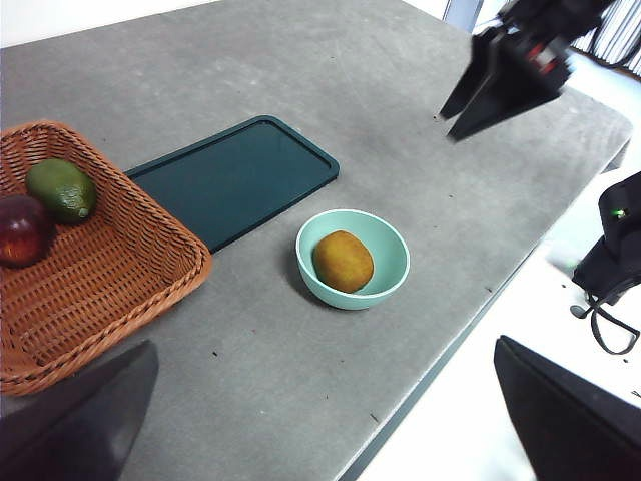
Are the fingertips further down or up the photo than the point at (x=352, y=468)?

up

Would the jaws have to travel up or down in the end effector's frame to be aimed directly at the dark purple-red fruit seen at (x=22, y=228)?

down

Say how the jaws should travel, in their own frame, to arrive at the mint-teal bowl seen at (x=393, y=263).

right: 7.0 cm, down: 12.6 cm and forward: 35.4 cm

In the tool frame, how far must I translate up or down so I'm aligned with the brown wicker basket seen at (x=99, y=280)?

down: 12.3 cm

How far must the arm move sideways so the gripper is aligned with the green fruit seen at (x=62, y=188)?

left: 26.5 cm

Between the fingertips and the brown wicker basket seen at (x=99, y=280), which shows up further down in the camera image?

the fingertips

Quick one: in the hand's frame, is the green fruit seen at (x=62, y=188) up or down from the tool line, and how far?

down: 3.9 cm

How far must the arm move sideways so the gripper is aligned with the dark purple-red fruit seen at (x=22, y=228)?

left: 27.9 cm

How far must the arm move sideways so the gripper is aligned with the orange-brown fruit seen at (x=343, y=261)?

right: 1.4 cm

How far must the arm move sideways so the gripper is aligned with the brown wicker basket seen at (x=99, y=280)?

left: 22.7 cm

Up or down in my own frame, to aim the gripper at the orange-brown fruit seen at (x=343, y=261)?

down

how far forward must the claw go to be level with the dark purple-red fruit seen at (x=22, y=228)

~28.8 cm

